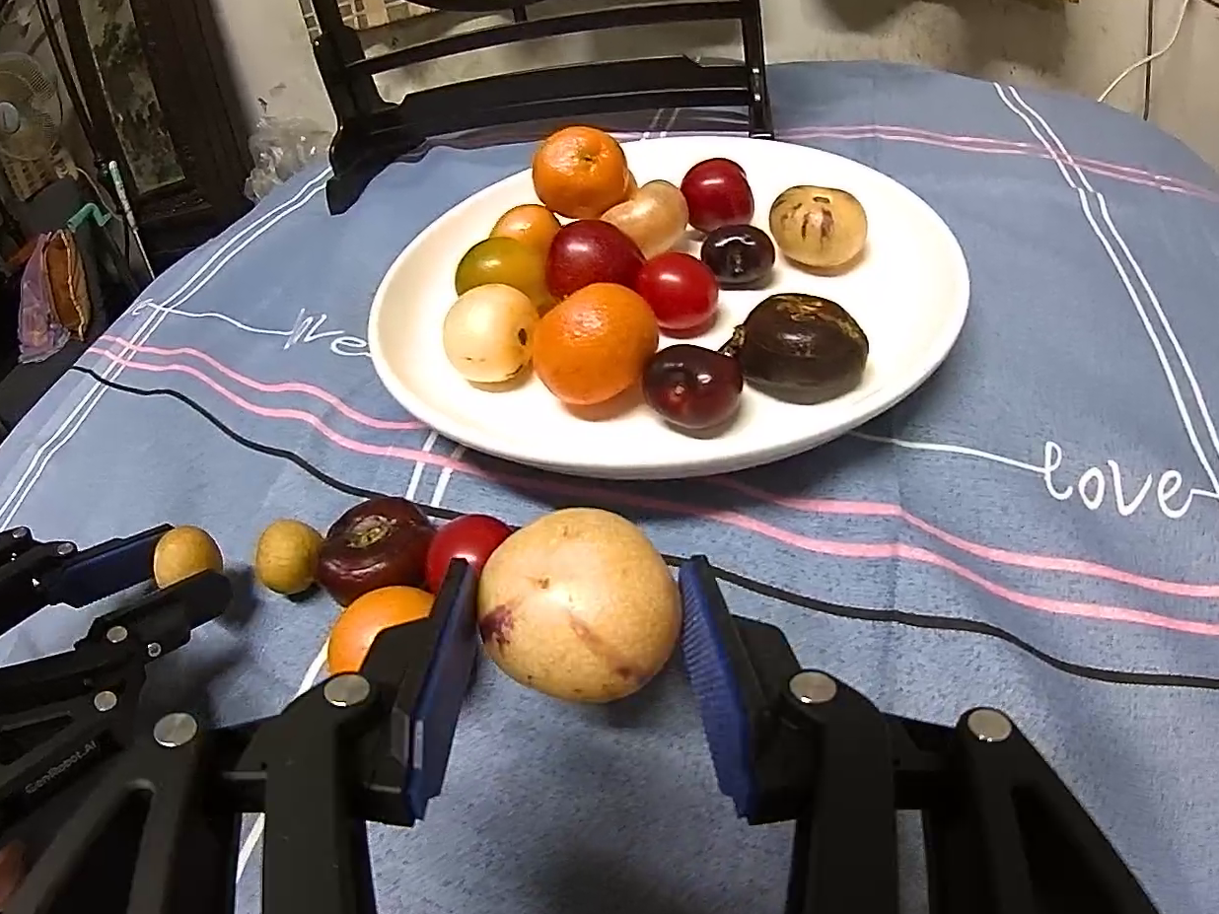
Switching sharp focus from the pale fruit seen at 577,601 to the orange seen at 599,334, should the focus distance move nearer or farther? Farther
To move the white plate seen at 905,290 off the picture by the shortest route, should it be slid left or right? Right
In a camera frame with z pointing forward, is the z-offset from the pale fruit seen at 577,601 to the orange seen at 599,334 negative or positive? Positive
